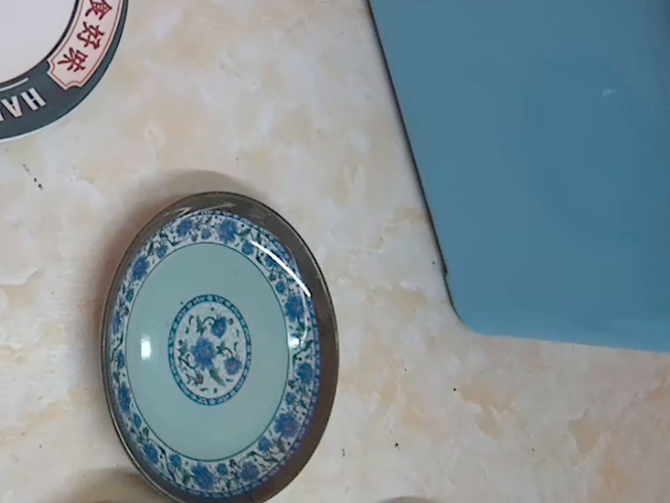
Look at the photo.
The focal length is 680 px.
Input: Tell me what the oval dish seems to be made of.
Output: It seems to be made of glazed ceramic.
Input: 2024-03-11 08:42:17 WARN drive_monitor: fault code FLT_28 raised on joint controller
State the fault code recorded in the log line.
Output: FLT_28
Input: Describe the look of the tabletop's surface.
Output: Cream and tan marbled pattern
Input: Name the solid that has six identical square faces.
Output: A solid with six identical square faces is a cube.
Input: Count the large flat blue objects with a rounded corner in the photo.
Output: There is one large flat blue object.
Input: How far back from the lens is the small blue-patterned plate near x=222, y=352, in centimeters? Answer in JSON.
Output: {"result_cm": 37.0}
